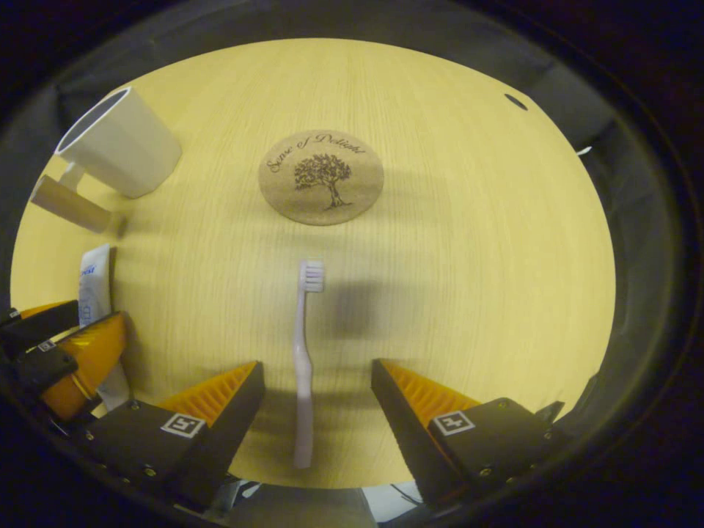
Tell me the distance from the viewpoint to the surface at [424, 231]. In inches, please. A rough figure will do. 7 in.
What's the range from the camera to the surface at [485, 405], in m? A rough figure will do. 0.08 m.
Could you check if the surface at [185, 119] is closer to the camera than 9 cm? Nope.
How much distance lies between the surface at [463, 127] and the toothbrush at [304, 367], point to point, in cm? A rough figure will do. 33 cm.
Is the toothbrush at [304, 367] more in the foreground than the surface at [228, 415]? Nope.
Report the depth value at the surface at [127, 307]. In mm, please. 137 mm.
